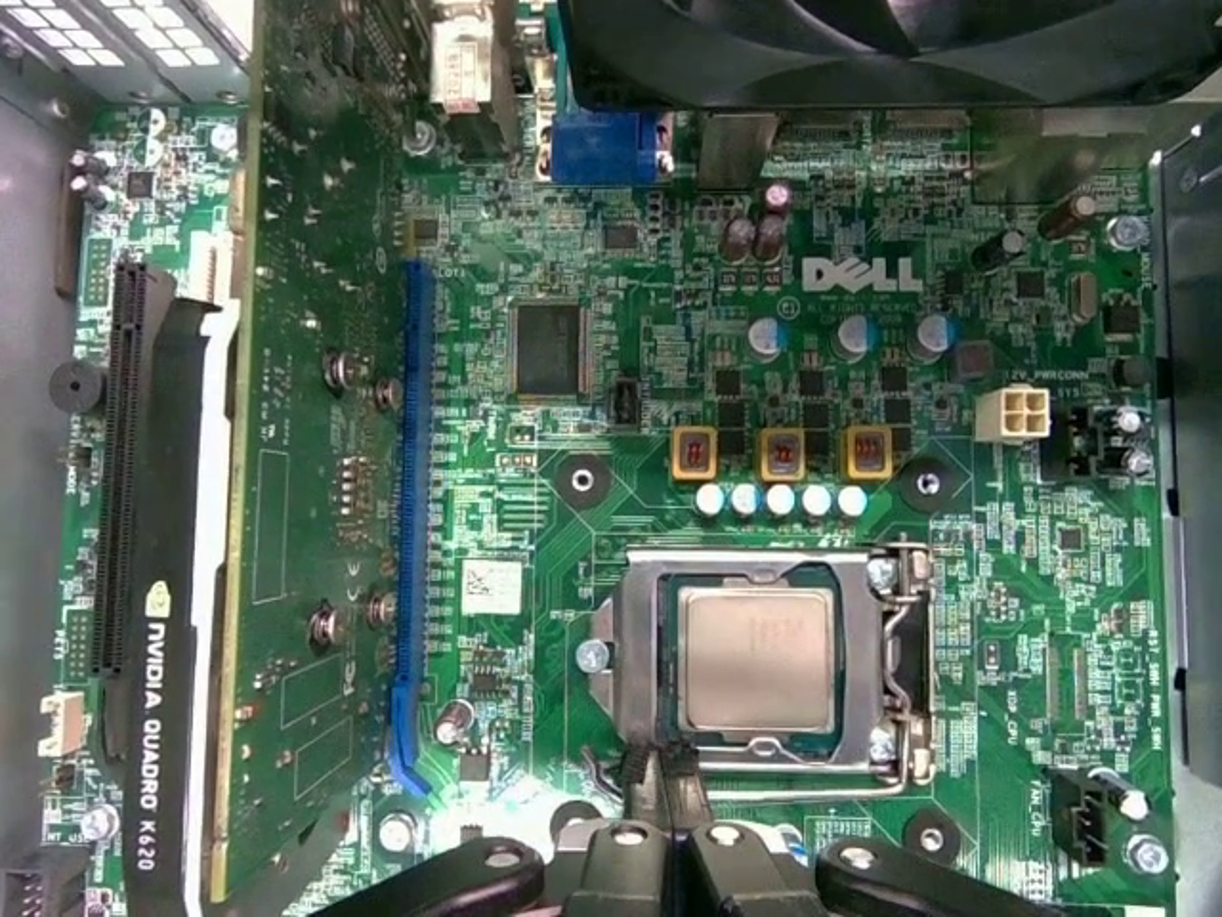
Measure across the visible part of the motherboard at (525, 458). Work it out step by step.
Real size ≈ 23.7 cm
Endpoints: (67, 458), (1156, 458)
Apparent size = 1156 - 67 = 1089 px
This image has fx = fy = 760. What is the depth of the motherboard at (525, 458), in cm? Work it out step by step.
Distance = focal length * real size / apparent size = 760 * 23.7 / 1089 = 16.5 cm
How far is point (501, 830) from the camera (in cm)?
16.3
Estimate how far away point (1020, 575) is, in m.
0.162
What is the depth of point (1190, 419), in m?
0.165
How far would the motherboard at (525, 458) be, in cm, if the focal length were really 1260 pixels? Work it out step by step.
Distance = focal length * real size / apparent size = 1260 * 23.7 / 1089 = 27.4 cm
